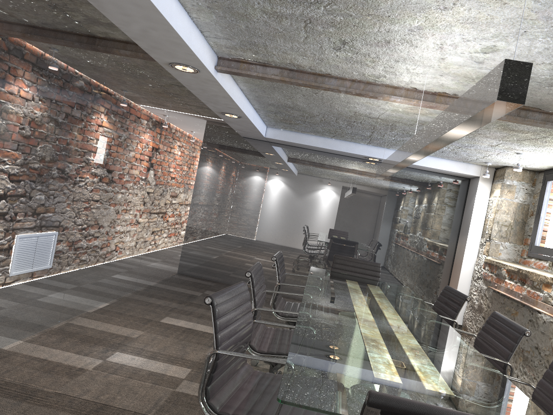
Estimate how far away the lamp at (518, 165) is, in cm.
465.2
